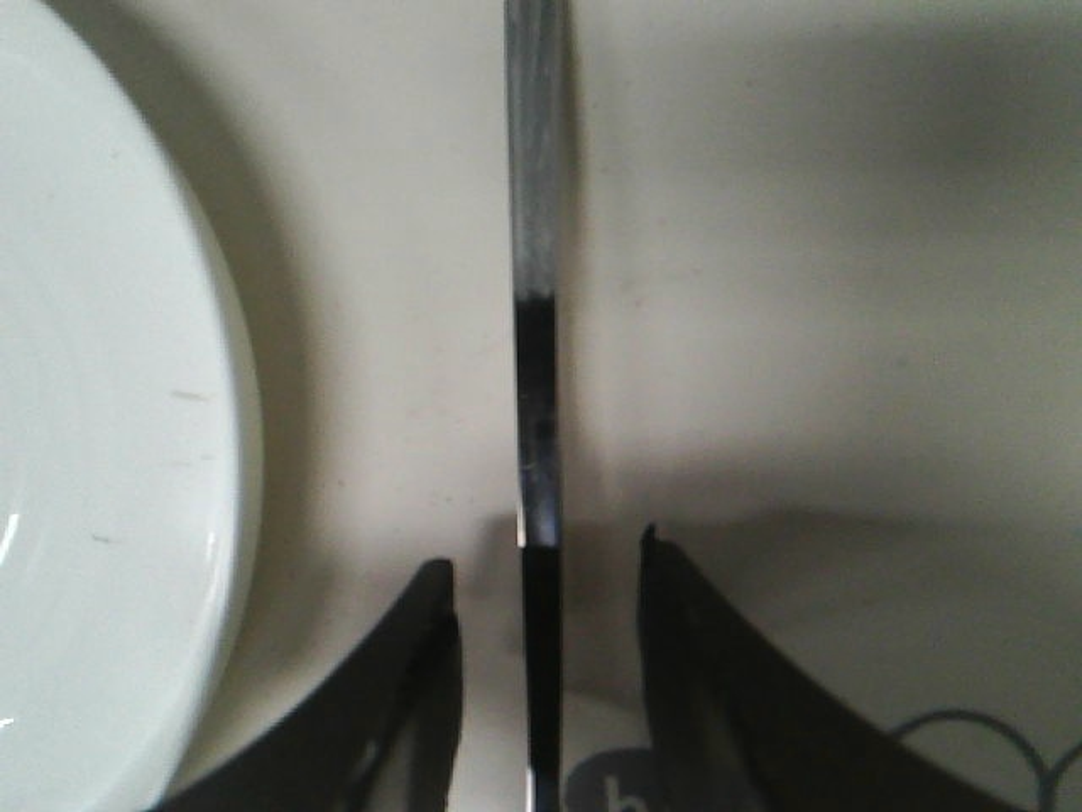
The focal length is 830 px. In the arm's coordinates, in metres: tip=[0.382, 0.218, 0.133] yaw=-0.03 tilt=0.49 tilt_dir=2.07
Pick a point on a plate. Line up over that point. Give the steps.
Plate: at (102, 425)
Where the gripper would land: (578, 597)
Error right in the picture ≈ -0.084 m
Error up in the picture ≈ 0.029 m
Picture right, in the arm's axes = (cos(yaw), sin(yaw)) = (cos(-0.03), sin(-0.03)) = (1.000, -0.030)
Picture up, in the arm's axes = (-sin(yaw), cos(yaw)) = (0.030, 1.000)
Move = error right * picture right + error up * picture up = -0.084 * (1.000, -0.030) + 0.029 * (0.030, 1.000) = (-0.083, 0.032) m
Goal = tip + move = (0.382, 0.218) + (-0.083, 0.032) = (0.299, 0.250) m
Distance to move = sqrt((-0.083)^2 + 0.032^2) = 0.089 m
Lined up before moving (within 0.02 m)? 0.089 >= 0.02, so no
